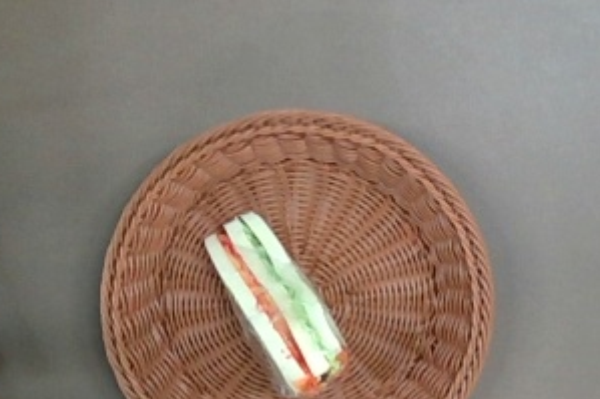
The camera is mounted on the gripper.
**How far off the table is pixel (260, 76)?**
0.0 cm

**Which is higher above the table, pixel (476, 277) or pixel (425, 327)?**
pixel (476, 277)

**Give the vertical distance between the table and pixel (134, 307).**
3.6 cm

